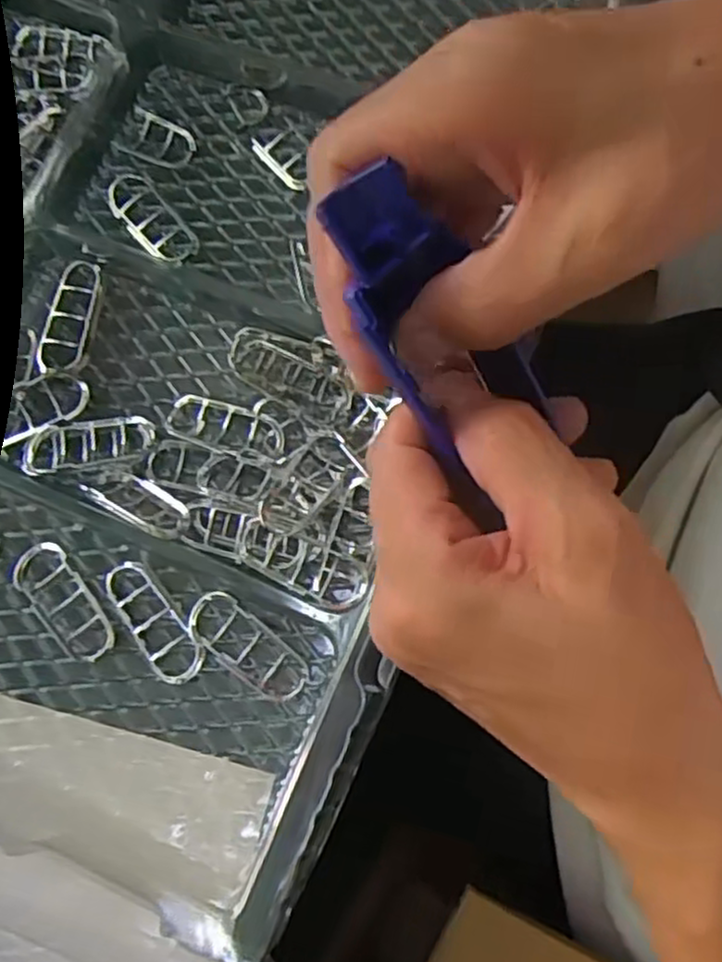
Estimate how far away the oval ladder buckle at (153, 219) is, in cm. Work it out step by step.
Endpoints: (115, 177), (185, 262)
Real span: about 4.9 cm
Span in pixels = sqrt((185 - 115)^2 + (262 - 177)^2) = 110 px
Focal length: about 740 px
Depth = focal length * real span / span in pixels = 740 * 4.9 / 110 = 33.0 cm
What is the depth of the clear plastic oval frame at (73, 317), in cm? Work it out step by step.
Endpoints: (86, 260), (55, 373)
Real span: about 5.1 cm
Span in pixels = sqrt((86 - 55)^2 + (373 - 260)^2) = 117 px
Depth = focal length * real span / span in pixels = 740 * 5.1 / 117 = 32.3 cm
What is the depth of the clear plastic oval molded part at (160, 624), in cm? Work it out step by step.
Endpoints: (120, 565), (192, 681)
Real span: about 5.4 cm
Span in pixels = sqrt((192 - 120)^2 + (681 - 565)^2) = 137 px
Depth = focal length * real span / span in pixels = 740 * 5.4 / 137 = 29.2 cm
